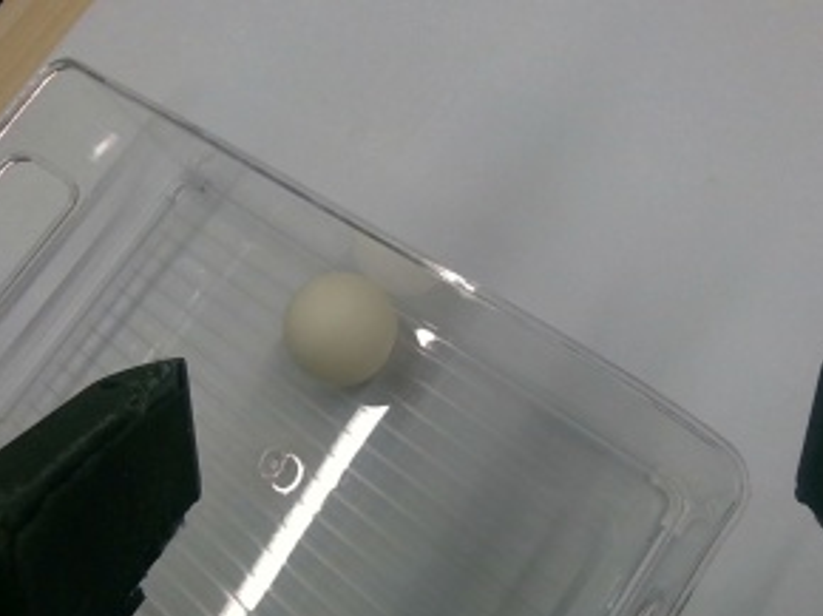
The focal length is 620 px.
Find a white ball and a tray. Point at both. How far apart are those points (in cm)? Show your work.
White ball: at (339, 319), depth ≈ 22.7 cm
Tray: at (461, 518), depth ≈ 22.0 cm
Difference in the image plane ≈ 8.4 cm
Depth difference = 22.7 - 22.0 = 0.7 cm
Straight-line distance = sqrt(difference in the image plane^2 + depth difference^2) = sqrt(8.4^2 + 0.7^2) = 8.4 cm
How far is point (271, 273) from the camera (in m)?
0.263
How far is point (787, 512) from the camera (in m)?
0.201
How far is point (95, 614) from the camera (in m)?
0.064
